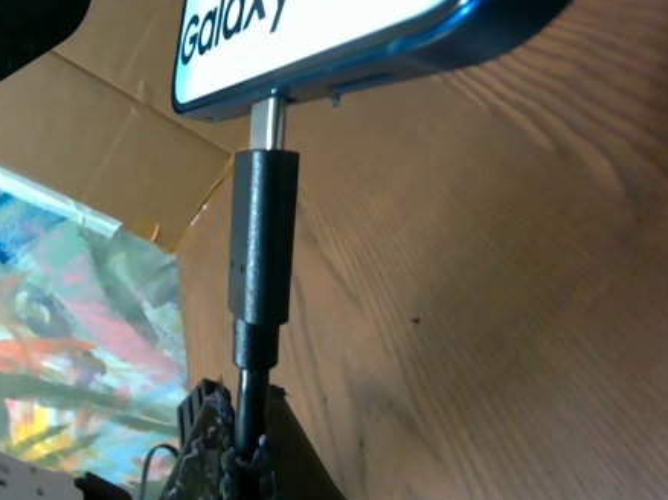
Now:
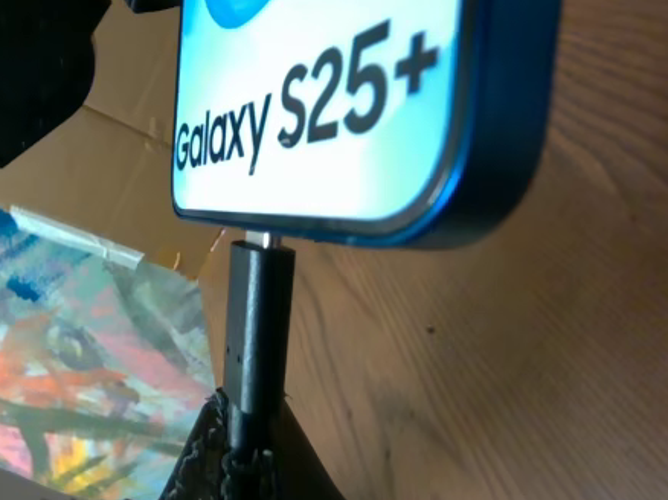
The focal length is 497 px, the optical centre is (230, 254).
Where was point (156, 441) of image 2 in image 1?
[120, 413]
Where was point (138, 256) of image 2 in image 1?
[115, 225]
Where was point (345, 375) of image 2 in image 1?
[323, 360]
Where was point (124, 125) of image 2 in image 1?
[110, 86]
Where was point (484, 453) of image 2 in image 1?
[462, 448]
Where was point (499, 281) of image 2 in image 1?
[492, 275]
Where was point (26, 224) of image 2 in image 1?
[0, 182]
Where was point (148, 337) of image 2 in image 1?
[120, 309]
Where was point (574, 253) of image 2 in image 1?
[573, 252]
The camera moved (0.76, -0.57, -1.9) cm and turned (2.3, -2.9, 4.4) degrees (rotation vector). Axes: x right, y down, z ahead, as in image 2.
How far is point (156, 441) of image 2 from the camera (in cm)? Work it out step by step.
In image 1: (120, 413)
Lens distortion: small
Without the rotation = (120, 413) rotated by (-2.3, 2.9, -4.4) degrees = (158, 441)
Shift in x = 158 - 156 = 2 px, too small to triangulate
Depth by eye ≈ 115.4 cm
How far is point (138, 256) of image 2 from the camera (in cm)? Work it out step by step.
In image 1: (115, 225)
Lens distortion: small
Without the rotation = (115, 225) rotated by (-2.3, 2.9, -4.4) degrees = (140, 253)
Shift in y = 253 - 256 = -3 px, too small to triangulate
Depth by eye ≈ 87.9 cm
